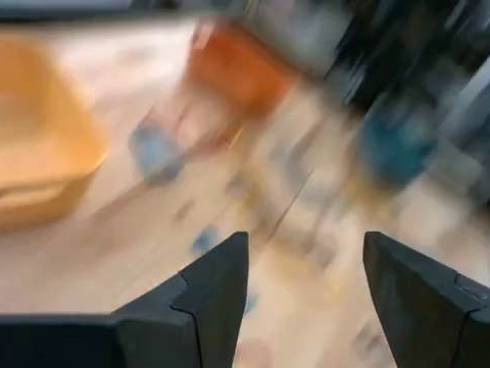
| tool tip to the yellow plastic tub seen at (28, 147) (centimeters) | 26 |
